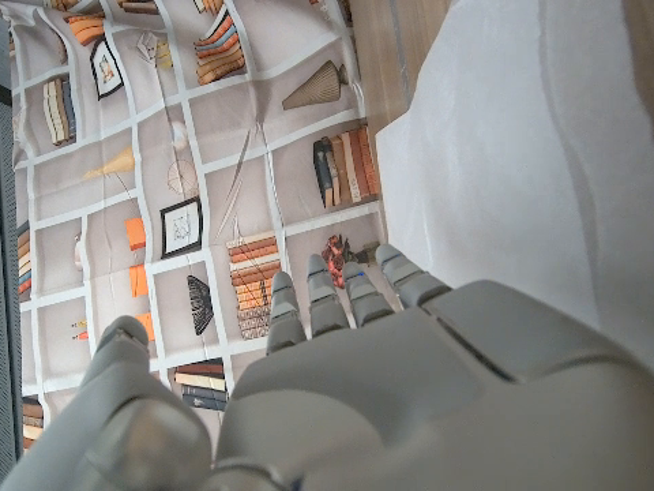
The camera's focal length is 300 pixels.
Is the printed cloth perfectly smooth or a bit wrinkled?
The cloth is a bit wrinkled.

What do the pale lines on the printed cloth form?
A grid of shelf compartments.

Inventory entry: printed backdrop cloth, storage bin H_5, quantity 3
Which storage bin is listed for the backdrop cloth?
The backdrop cloth is listed in storage bin H_5.

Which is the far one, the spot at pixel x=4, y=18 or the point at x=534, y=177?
The spot at pixel x=4, y=18

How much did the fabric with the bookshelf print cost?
Can't tell from the photo.

